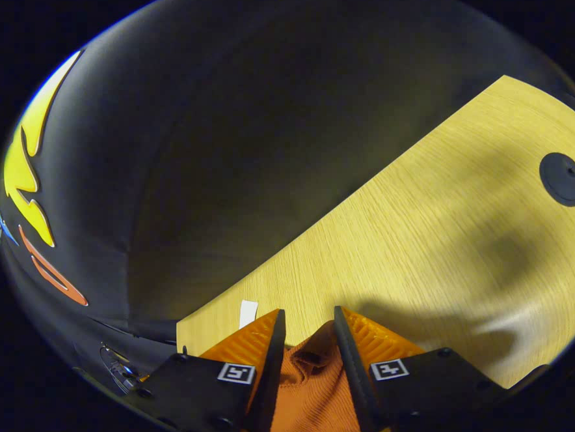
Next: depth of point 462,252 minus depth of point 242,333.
29 millimetres farther.

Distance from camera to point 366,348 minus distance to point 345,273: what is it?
Roughly -148 millimetres.

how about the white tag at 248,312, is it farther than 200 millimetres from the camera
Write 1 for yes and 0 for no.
1

